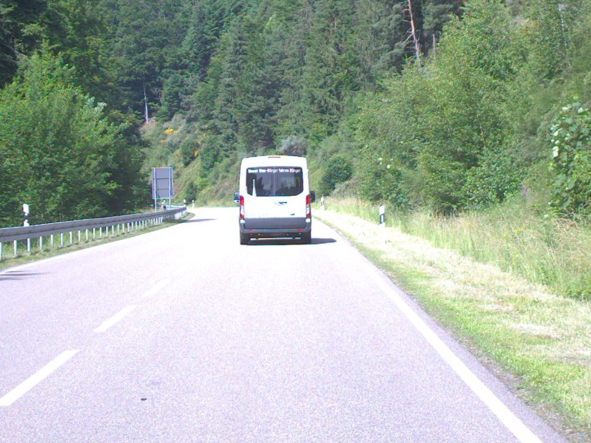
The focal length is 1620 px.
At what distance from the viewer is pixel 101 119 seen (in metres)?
76.4

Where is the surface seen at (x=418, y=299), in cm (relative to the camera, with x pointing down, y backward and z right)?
(108, -2253, 170)

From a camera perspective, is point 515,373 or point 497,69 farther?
point 497,69

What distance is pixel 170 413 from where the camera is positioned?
1123 centimetres

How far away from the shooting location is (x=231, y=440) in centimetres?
999

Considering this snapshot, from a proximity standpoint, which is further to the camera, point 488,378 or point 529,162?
point 529,162

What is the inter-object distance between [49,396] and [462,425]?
3.23 m

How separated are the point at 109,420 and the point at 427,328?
7.59 m

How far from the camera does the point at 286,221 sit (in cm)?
4365

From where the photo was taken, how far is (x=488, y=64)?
2135 inches

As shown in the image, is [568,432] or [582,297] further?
[582,297]

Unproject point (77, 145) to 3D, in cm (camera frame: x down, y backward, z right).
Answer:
(-331, -7057, -949)

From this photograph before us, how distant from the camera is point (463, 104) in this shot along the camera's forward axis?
49.0 metres

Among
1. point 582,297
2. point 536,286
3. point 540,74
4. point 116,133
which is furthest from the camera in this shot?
point 116,133

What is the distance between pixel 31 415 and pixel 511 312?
34.0 ft

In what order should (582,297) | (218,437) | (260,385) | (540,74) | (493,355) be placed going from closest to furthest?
(218,437), (260,385), (493,355), (582,297), (540,74)

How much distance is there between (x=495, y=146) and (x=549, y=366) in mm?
35476

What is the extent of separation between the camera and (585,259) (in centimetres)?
2665

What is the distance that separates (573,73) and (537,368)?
3772cm

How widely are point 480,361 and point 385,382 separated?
1849 mm

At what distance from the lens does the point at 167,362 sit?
14.6 m

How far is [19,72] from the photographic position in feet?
260

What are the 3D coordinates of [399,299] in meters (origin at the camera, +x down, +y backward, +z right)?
(1.06, -22.31, 1.42)
